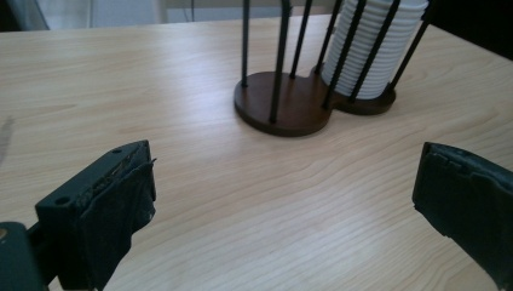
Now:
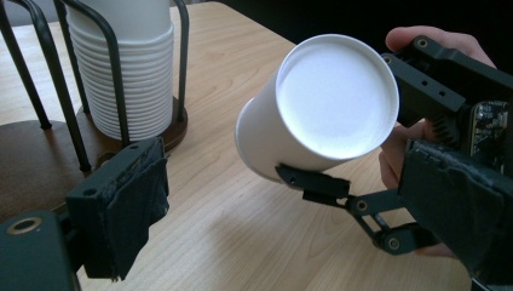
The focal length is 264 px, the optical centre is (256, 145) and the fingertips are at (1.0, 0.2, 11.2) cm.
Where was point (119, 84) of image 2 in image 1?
[378, 42]
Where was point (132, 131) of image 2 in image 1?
[360, 89]
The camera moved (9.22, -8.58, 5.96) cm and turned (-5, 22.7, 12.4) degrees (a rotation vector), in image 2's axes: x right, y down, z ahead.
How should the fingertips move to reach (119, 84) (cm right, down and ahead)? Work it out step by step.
Match in image 1: (378, 42)
Lens distortion: small
Without the rotation = (378, 42) rotated by (5, -22.7, -12.4) degrees = (243, 12)
Disparity in x = 243 - 119 = 124 px
Pixels from centre = 243 - 256 = -13 px
Depth = (focal length × move right - pixels from centre × move ahead) / disparity = (264 × 9.22 - (-13) × 5.96) / 124 = (2434.08 - (-77.48)) / 124 = 2511.56 / 124 = 20.3 cm
Right of the camera = (x - centre x) × depth / focal length = (119 - 256) × 20.3 / 264 = -10.5 cm
Down from the camera = (y - centre y) × depth / focal length = (84 - 145) × 20.3 / 264 = -4.7 cm
Offset = (right, down, depth) - fingertips = (-10.5, -4.7, 20.3) - (1.0, 0.2, 11.2) = (-11.5, -4.9, 9.1) cm
Would closing now pinch that exact spot? no
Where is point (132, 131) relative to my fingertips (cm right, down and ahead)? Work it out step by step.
Match in image 1: (360, 89)
Lens distortion: small
Without the rotation = (360, 89) rotated by (5, -22.7, -12.4) degrees = (236, 59)
Disparity in x = 236 - 132 = 104 px
Pixels from centre = 236 - 256 = -20 px
Depth = (focal length × move right - pixels from centre × move ahead) / disparity = (264 × 9.22 - (-20) × 5.96) / 104 = (2434.08 - (-119.2)) / 104 = 2553.28 / 104 = 24.6 cm
Right of the camera = (x - centre x) × depth / focal length = (132 - 256) × 24.6 / 264 = -11.6 cm
Down from the camera = (y - centre y) × depth / focal length = (131 - 145) × 24.6 / 264 = -1.3 cm
Offset = (right, down, depth) - fingertips = (-11.6, -1.3, 24.6) - (1.0, 0.2, 11.2) = (-12.6, -1.5, 13.4) cm
Would closing now pinch that exact spot? no
